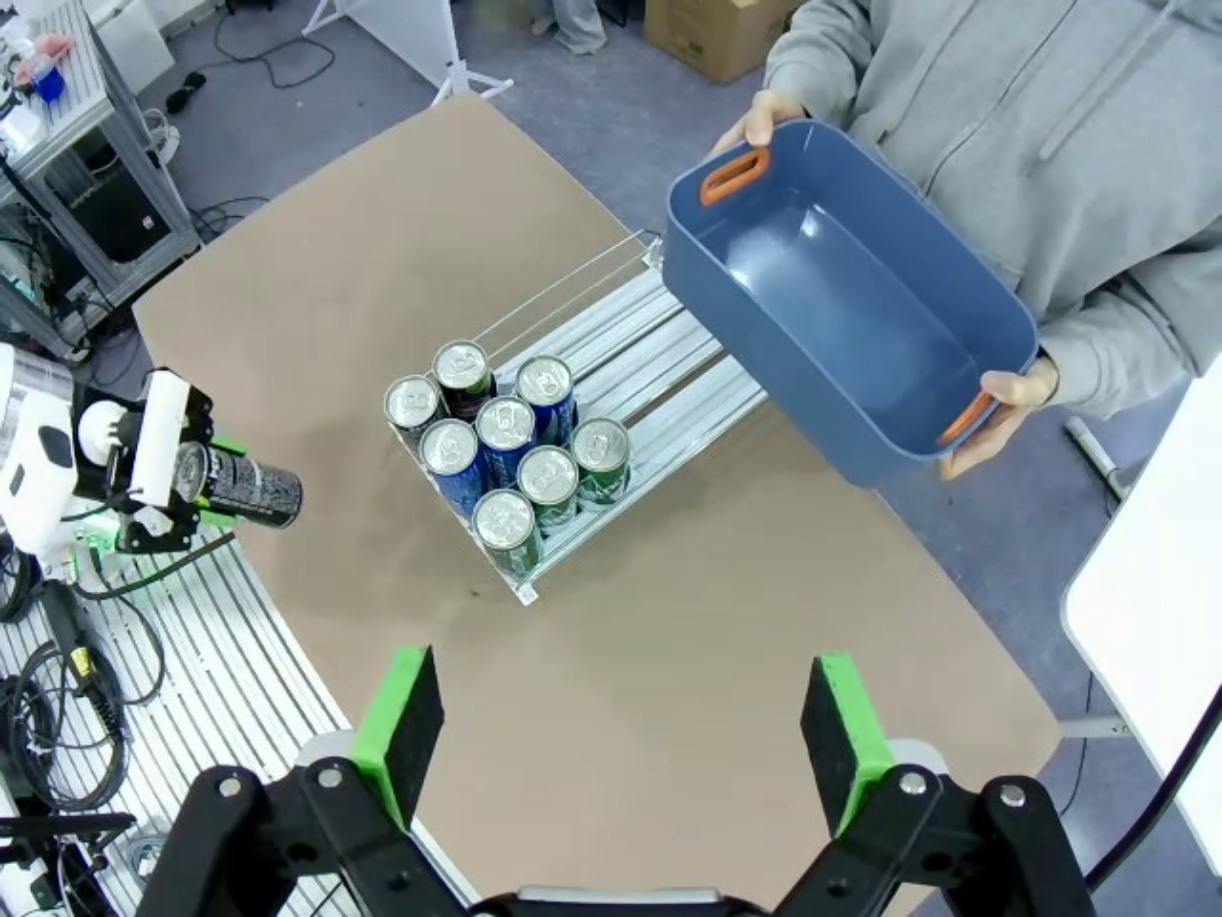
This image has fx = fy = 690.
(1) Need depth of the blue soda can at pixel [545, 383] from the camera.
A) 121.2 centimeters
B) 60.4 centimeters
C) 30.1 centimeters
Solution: B)
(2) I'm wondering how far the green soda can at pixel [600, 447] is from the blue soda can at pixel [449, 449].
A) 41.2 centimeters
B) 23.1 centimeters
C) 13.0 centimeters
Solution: C)
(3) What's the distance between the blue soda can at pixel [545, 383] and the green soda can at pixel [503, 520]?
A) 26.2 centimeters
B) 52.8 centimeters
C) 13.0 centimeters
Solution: C)
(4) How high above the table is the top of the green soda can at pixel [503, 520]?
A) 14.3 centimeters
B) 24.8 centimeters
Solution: A)
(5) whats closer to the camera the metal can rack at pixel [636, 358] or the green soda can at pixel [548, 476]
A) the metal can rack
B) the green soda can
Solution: B)
